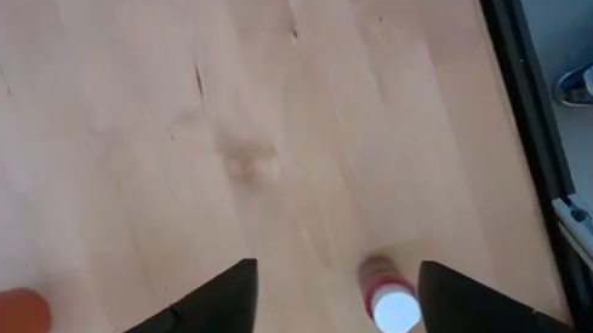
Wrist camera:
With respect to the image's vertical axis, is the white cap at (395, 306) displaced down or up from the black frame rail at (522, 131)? down
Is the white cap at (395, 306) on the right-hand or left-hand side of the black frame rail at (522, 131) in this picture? left
